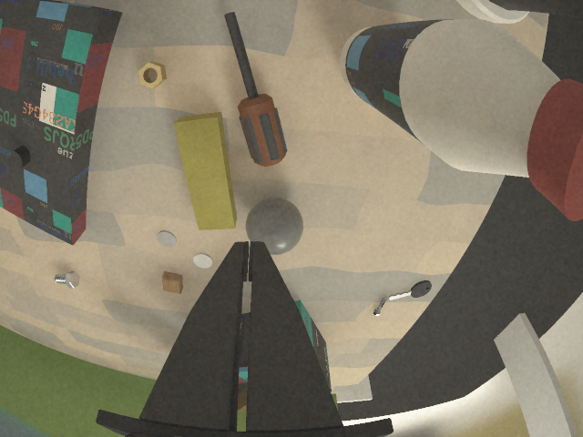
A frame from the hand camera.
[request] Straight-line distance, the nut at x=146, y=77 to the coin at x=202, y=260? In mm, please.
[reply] 167 mm.
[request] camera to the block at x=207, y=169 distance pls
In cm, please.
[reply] 17.8 cm.
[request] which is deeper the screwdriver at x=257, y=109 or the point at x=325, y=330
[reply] The point at x=325, y=330.
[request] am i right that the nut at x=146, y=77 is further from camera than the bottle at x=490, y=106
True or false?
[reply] True.
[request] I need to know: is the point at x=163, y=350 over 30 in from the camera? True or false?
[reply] False.
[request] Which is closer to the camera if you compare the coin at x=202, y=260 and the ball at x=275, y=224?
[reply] The ball.
